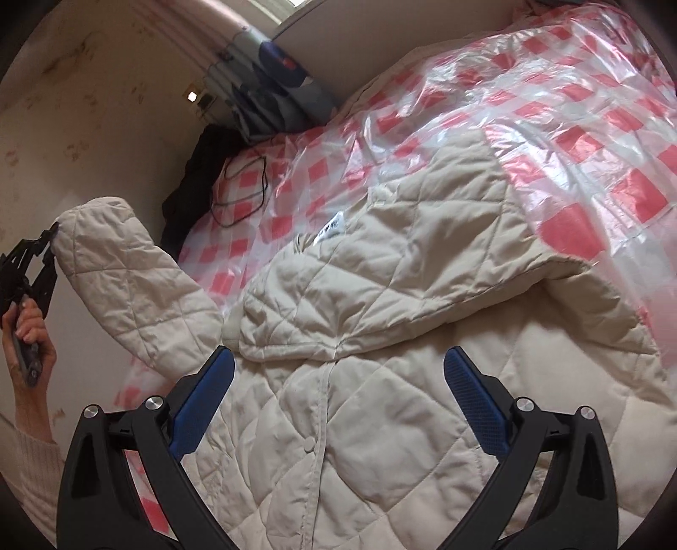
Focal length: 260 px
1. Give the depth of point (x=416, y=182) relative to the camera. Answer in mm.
about 278 millimetres
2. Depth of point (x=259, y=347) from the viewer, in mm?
about 325 millimetres
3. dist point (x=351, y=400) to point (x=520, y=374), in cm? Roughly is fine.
about 14 centimetres
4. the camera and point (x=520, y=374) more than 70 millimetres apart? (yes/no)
yes
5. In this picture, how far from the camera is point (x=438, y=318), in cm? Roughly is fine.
about 19 centimetres
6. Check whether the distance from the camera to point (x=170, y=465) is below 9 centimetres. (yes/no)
yes
